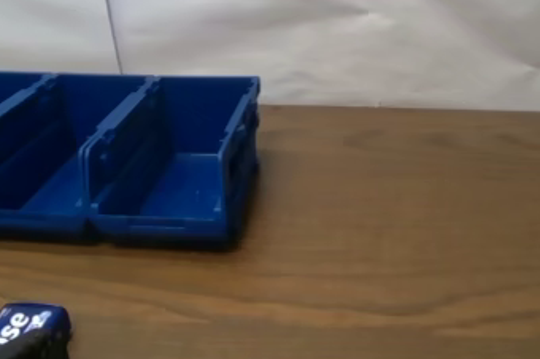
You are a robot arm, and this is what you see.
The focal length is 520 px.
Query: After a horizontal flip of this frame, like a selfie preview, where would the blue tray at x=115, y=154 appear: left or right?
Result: right
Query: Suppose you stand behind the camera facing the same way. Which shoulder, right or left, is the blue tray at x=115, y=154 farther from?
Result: right
